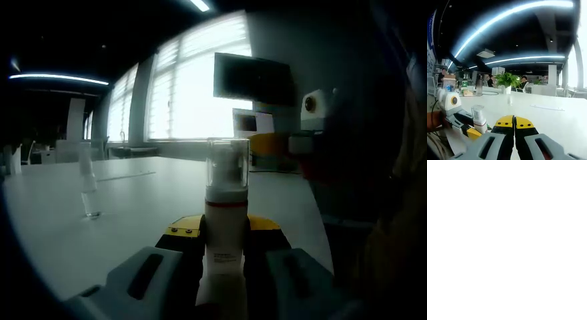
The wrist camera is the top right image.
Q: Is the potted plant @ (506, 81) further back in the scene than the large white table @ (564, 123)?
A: Yes
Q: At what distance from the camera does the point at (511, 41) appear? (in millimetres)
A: About 2829mm
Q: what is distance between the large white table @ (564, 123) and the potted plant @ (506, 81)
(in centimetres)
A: About 82.3cm
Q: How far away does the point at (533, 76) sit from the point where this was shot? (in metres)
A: About 5.321m
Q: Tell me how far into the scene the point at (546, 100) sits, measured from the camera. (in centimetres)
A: About 71.0cm
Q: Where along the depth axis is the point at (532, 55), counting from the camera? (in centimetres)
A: About 370.2cm
